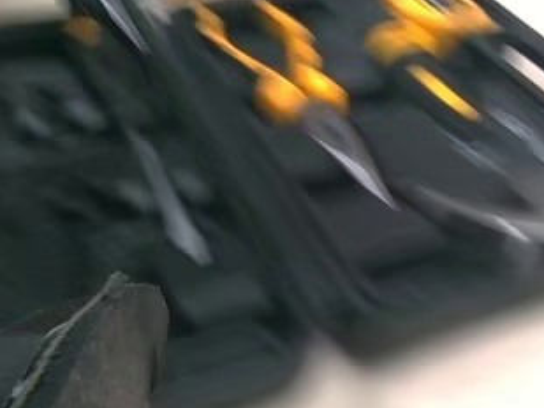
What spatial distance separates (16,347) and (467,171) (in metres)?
0.218

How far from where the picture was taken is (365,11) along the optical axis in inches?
14.53

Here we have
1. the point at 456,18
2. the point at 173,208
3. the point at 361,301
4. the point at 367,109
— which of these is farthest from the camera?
the point at 456,18

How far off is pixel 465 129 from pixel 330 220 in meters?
0.084

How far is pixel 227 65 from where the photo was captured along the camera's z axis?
317mm

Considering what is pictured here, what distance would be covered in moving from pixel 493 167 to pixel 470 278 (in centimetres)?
5.9

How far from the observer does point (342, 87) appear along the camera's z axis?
31.8 centimetres

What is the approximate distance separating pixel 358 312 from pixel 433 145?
9.5 cm

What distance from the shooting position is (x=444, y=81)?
0.314 m

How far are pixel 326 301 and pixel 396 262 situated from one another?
0.112 ft

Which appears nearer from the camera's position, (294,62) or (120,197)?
(120,197)

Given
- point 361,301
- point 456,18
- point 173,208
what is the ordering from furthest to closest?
point 456,18
point 173,208
point 361,301

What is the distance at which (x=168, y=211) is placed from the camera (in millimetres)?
251

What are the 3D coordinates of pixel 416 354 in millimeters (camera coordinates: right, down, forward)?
(47, 50, 222)

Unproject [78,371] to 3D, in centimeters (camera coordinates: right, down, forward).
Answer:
(-1.9, 1.7, 7.1)

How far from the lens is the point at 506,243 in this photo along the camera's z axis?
0.237 m

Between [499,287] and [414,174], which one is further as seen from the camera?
[414,174]

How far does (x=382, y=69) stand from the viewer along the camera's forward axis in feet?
1.077

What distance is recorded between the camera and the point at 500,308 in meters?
0.217

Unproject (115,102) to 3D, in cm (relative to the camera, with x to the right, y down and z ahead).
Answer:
(-6.3, -4.1, 29.3)

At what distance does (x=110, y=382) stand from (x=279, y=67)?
256 mm

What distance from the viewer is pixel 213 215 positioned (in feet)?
0.827

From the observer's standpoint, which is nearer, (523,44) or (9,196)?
(9,196)
